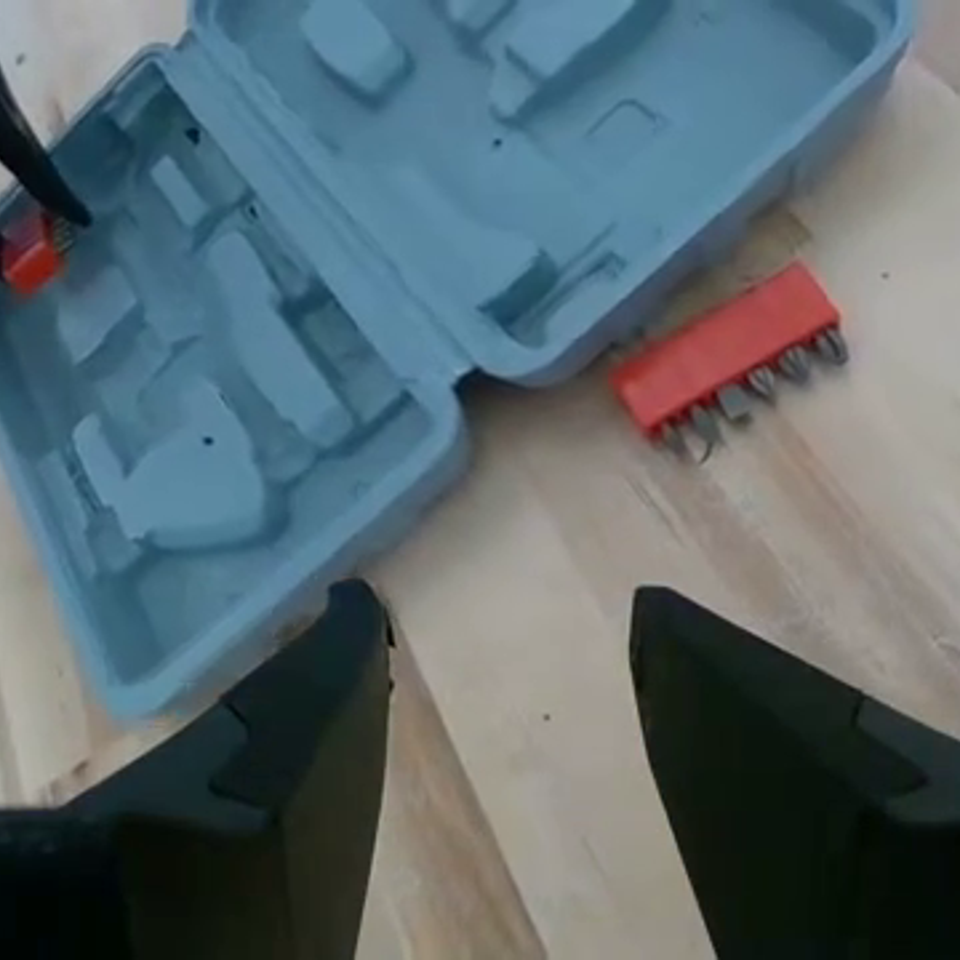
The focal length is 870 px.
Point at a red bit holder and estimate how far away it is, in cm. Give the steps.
Location: (705, 369)
Opposite edges: (635, 419), (830, 304)
Span in pixels = √((830 - 635)² + (419 - 304)²) = 226 px
True span ≈ 4.9 cm
Distance from the camera = focal length × true span / span in pixels = 870 × 4.9 / 226 = 18.9 cm
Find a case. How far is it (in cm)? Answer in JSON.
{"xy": [409, 188], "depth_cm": 24.2}
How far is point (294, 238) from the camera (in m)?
0.24
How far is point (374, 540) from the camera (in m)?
0.21
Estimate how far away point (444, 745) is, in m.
0.21
